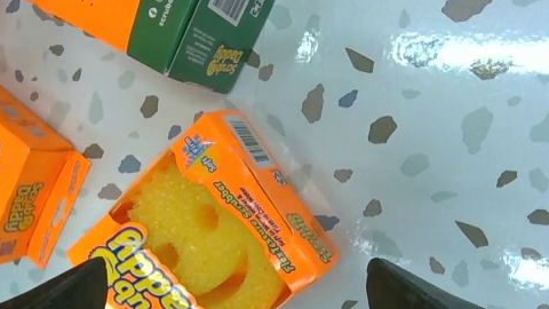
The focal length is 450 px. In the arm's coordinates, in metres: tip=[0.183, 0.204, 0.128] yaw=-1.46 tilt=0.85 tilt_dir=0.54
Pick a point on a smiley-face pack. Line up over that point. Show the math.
Smiley-face pack: at (208, 268)
Where the gripper would land: (310, 233)
Offset right in the picture ≈ -0.055 m
Offset up in the picture ≈ -0.022 m
Picture right, in the arm's axes = (cos(yaw), sin(yaw)) = (cos(-1.46), sin(-1.46)) = (0.111, -0.994)
Picture up, in the arm's axes = (-sin(yaw), cos(yaw)) = (0.994, 0.111)
Move = offset right × picture right + offset up × picture up = -0.055 × (0.111, -0.994) + (-0.022) × (0.994, 0.111) = (-0.028, 0.052) m
Goal = tip + move = (0.183, 0.204) + (-0.028, 0.052) = (0.155, 0.256) m
Distance to move = √((-0.028)² + 0.052²) = 0.059 m
Already lined up (within 0.02 m)? 0.059 ≥ 0.02, so no
